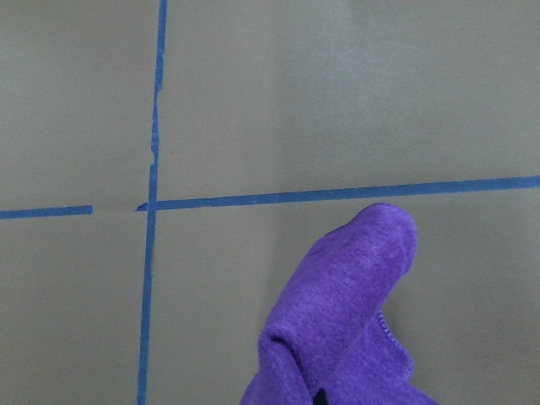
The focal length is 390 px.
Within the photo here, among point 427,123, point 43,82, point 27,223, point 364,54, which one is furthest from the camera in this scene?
point 43,82

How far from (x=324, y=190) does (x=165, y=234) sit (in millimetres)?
169

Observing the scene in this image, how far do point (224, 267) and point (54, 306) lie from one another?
19.5 centimetres

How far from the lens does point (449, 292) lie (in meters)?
0.334

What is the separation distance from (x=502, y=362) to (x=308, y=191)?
216 millimetres

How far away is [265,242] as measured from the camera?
1.237 ft

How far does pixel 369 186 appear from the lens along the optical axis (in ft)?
1.198

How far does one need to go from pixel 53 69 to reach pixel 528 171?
0.526m

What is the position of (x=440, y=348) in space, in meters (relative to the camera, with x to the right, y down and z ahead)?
(0.143, 0.124, 0.328)

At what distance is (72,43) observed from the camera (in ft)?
1.566

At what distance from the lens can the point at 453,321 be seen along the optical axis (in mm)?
330

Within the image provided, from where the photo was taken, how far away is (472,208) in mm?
342

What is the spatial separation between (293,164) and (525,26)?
0.820 ft

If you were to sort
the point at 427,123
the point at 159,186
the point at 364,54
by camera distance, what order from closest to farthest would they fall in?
the point at 427,123, the point at 364,54, the point at 159,186

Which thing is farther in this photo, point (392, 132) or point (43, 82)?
point (43, 82)

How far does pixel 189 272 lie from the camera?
38.9 cm

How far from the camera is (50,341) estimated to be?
411 millimetres

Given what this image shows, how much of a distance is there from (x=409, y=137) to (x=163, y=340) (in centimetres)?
30.7

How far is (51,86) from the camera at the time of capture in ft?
1.548

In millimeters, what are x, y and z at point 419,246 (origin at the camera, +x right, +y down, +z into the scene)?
(132, 40, 346)

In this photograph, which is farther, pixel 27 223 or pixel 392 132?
pixel 27 223

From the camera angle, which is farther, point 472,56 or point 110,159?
point 110,159

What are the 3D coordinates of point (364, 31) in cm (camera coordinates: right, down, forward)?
(9.4, -17.2, 39.5)
